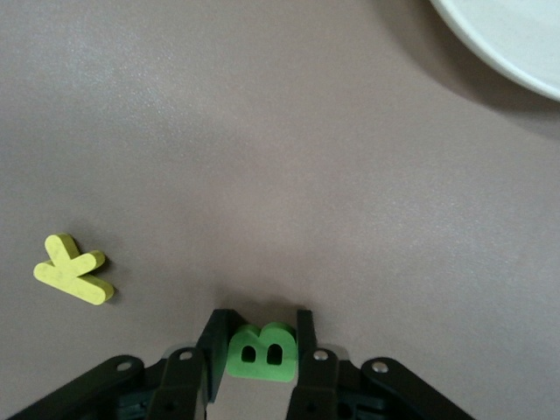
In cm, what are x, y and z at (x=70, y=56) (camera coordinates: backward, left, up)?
(-14.8, 9.4, 6.9)

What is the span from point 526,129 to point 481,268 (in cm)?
6.6

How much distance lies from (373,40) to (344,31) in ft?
0.044

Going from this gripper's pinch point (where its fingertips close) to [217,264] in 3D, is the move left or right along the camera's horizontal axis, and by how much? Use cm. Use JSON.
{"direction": "left", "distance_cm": 2.0}

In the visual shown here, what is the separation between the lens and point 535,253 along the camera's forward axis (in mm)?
156

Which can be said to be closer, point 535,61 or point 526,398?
point 535,61

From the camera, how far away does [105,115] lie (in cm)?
15.0

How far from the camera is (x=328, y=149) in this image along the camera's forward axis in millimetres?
152

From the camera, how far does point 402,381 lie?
102mm

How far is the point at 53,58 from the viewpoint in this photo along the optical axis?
0.487 feet

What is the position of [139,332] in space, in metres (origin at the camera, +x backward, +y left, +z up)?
(-0.158, 0.067, -0.056)

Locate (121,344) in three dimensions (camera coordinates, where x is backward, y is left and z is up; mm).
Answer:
(-158, 76, -61)

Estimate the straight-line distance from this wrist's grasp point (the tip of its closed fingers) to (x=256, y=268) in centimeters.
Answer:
3.8

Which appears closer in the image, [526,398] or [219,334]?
[219,334]

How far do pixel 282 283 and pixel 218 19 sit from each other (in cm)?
12.1

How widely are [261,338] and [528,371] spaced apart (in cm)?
12.9

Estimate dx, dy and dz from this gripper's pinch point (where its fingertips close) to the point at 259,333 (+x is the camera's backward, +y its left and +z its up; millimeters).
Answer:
(12, 0, 8)

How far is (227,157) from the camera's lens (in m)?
0.152

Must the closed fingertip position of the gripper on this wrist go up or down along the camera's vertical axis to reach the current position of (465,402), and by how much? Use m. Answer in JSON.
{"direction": "down", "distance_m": 0.028}

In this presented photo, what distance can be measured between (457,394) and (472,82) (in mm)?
145

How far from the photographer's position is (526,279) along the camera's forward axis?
15.7 cm

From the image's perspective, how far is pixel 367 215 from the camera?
0.506ft

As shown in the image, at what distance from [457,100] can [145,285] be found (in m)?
0.165

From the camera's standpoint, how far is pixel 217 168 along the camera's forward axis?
15.2 cm
